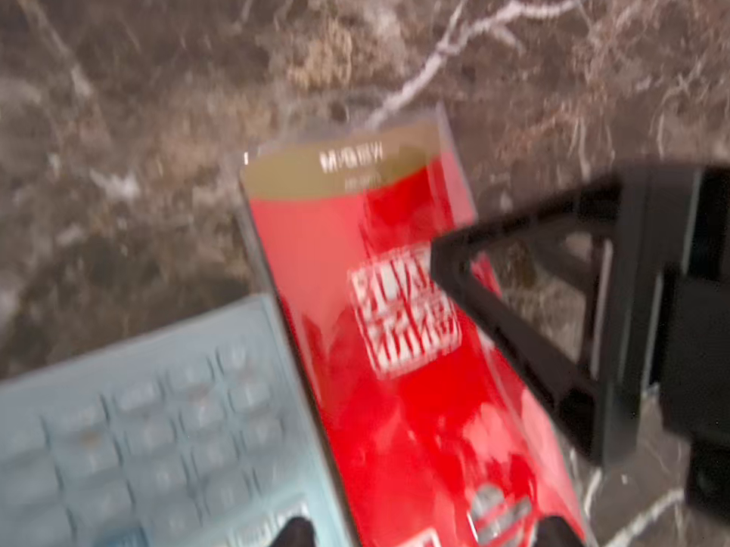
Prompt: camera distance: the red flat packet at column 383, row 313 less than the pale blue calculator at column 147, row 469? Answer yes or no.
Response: No

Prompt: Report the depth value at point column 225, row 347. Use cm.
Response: 15.4

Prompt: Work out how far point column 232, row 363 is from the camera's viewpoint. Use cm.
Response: 15.4

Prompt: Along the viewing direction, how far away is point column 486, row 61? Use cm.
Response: 21.9

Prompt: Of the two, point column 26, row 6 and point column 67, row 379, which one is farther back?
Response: point column 26, row 6

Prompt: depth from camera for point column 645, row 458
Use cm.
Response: 20.8

